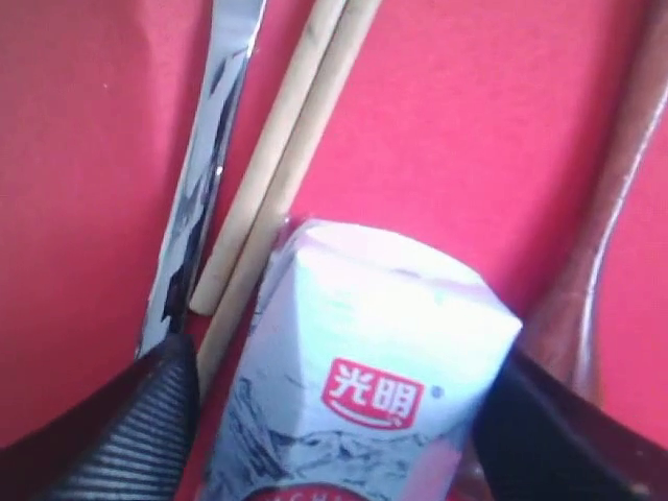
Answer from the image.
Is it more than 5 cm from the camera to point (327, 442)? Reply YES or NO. YES.
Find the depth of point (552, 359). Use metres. Approx. 0.13 m.
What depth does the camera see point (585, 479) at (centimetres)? Approx. 7 cm.
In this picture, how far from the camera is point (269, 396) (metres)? Approx. 0.10 m.
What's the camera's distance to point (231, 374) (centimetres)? Approx. 14 cm.
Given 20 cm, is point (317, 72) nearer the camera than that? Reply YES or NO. YES.
